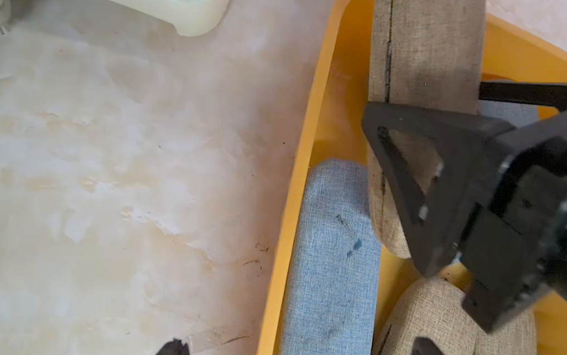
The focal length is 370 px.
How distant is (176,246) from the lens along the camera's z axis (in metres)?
0.252

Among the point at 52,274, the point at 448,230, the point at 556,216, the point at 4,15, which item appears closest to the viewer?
the point at 556,216

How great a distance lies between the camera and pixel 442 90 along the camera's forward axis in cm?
17.5

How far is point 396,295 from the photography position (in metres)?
0.283

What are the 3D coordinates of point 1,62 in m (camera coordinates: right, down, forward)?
(-0.179, -0.068, 0.236)

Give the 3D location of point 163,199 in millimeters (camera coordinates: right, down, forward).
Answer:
(-80, 13, 253)

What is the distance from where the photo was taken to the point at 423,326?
247 millimetres

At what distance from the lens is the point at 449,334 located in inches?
9.80

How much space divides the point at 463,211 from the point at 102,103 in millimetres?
227

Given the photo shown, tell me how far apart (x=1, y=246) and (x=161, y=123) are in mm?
115

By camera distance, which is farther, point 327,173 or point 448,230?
point 327,173

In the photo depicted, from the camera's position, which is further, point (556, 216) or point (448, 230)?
point (448, 230)

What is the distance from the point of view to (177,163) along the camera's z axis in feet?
0.844

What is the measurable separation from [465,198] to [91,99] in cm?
23.2

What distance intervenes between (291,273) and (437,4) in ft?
0.541

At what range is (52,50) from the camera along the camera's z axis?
24.4 cm

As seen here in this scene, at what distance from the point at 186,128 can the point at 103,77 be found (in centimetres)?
6.3

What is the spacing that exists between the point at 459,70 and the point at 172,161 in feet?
0.604

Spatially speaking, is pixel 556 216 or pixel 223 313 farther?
pixel 223 313

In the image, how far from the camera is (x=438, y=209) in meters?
0.139

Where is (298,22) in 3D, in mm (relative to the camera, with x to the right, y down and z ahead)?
(13, -118, 293)

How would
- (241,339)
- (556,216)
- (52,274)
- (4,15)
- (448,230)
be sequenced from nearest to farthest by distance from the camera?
(556,216) → (448,230) → (4,15) → (52,274) → (241,339)

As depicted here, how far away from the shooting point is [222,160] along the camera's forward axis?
0.266m
